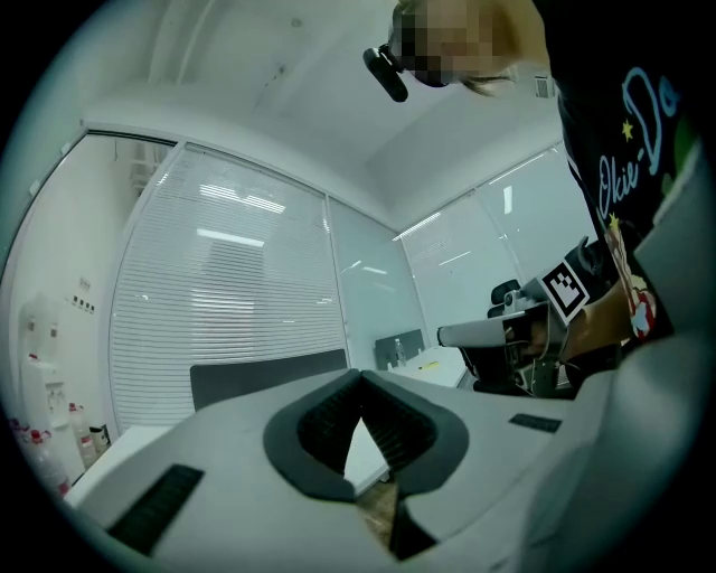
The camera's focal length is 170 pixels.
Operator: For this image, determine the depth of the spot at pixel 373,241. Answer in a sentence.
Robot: Seen from the camera, the spot at pixel 373,241 lies at a depth of 173.4 cm.
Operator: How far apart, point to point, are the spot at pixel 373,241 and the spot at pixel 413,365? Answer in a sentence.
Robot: As the crow flies, the spot at pixel 373,241 to the spot at pixel 413,365 is 123.4 cm.
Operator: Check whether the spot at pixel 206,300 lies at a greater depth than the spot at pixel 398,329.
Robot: Nope
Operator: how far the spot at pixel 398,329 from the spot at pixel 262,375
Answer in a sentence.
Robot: The distance of the spot at pixel 398,329 from the spot at pixel 262,375 is about 117.9 cm.
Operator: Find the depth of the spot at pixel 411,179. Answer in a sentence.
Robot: The camera sees the spot at pixel 411,179 at a depth of 211.4 cm.
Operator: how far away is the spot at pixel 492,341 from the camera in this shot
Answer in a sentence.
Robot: Looking through the camera, the spot at pixel 492,341 is about 14.1 cm away.
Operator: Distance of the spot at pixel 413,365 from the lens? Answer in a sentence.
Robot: From the lens, the spot at pixel 413,365 is about 117.1 cm away.
